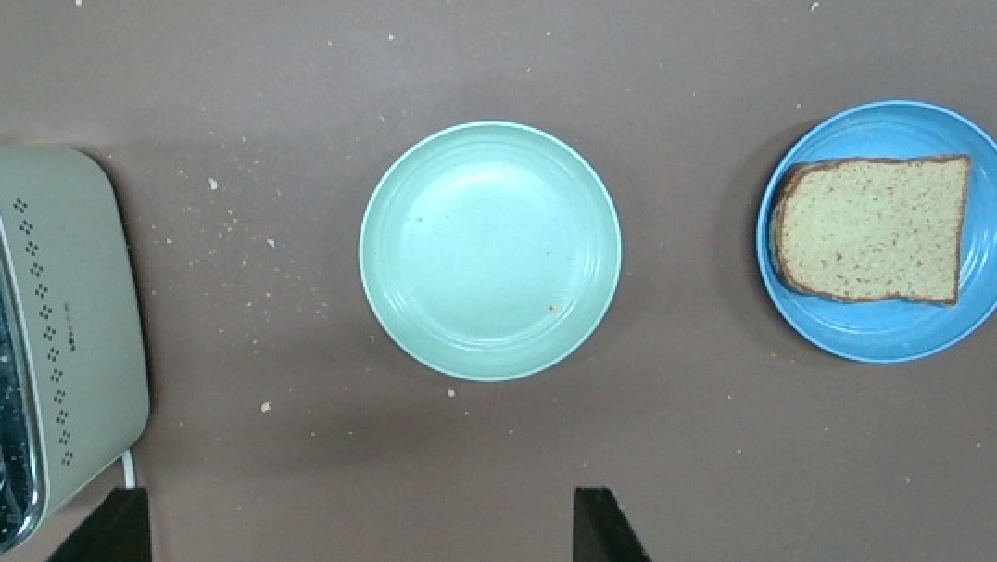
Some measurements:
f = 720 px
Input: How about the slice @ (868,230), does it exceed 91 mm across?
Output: yes
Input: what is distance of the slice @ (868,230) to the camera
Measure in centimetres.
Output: 53.4 cm
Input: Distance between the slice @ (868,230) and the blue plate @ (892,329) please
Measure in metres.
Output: 0.086 m
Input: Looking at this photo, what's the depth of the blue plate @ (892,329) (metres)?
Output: 0.555 m
